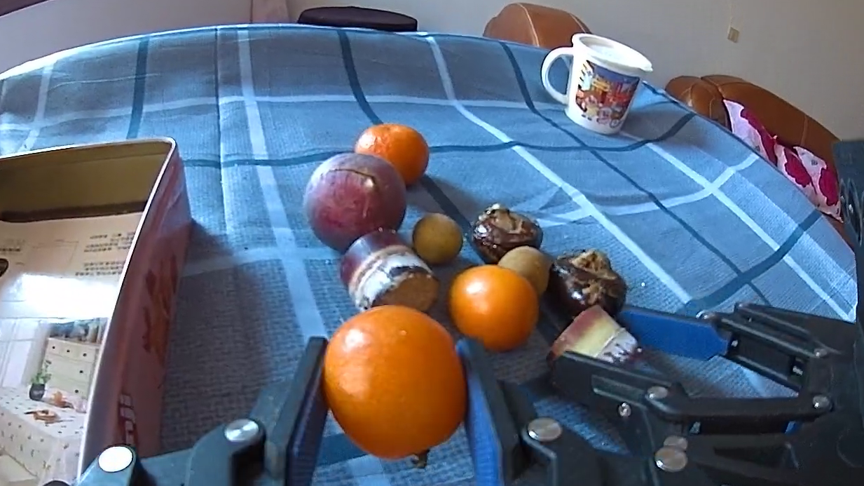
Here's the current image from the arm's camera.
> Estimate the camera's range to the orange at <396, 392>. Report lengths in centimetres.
The orange at <396, 392> sits about 9.1 centimetres away.
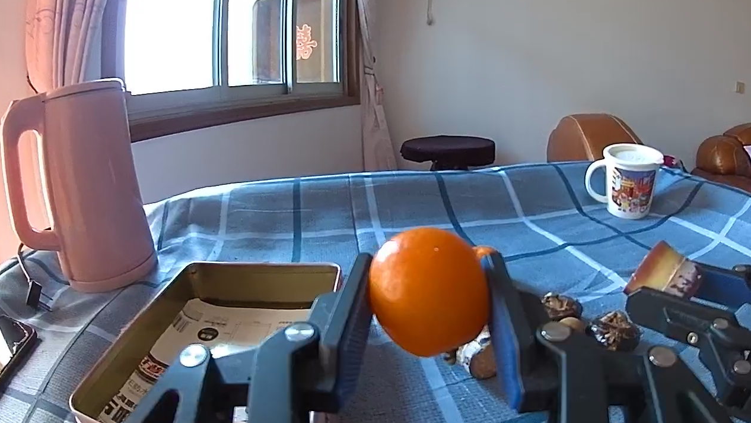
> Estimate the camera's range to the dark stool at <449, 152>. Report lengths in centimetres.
The dark stool at <449, 152> sits about 217.6 centimetres away.
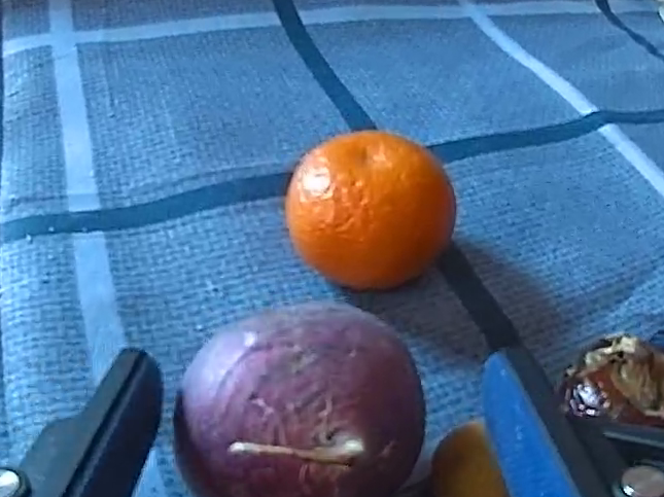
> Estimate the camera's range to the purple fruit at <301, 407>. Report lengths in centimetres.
The purple fruit at <301, 407> sits about 10.1 centimetres away.
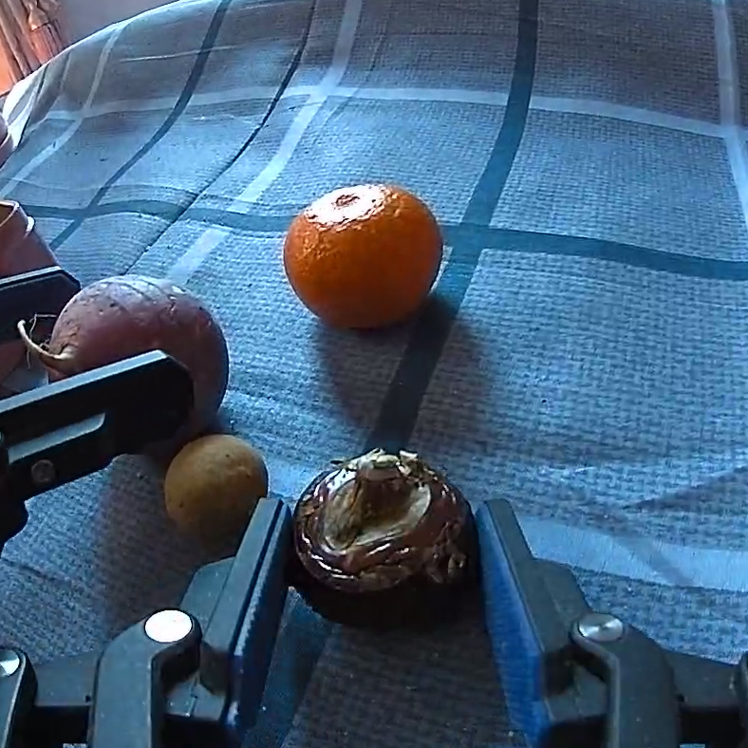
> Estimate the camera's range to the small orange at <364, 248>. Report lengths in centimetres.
The small orange at <364, 248> sits about 15.9 centimetres away.
